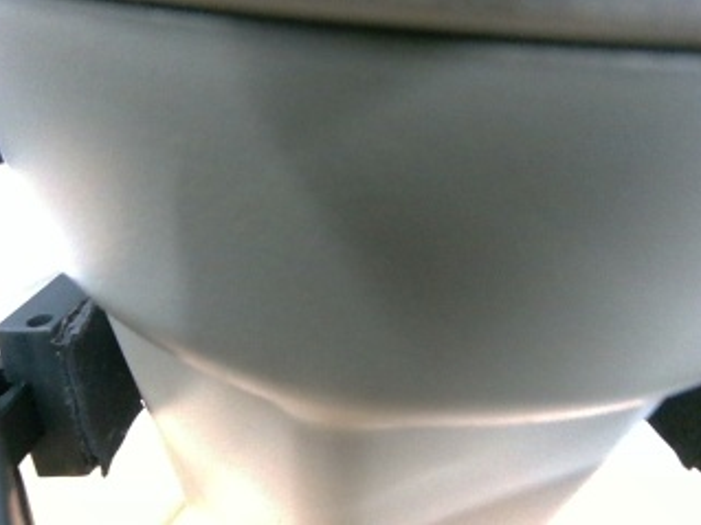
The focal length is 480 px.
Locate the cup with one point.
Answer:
[392,238]

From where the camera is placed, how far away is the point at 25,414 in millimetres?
70

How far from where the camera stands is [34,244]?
31.9 cm

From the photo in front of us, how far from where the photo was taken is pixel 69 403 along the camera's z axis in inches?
2.80

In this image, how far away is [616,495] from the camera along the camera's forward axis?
0.223m

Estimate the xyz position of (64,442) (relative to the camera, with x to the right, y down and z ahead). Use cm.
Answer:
(-4.5, 2.9, 7.4)

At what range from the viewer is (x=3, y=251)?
31.1cm

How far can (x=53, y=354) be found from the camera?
0.068m

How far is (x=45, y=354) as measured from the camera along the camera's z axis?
68 mm

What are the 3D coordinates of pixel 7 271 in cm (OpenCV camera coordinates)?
(-21.6, 0.6, 29.4)

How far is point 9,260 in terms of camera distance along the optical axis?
30.2 cm
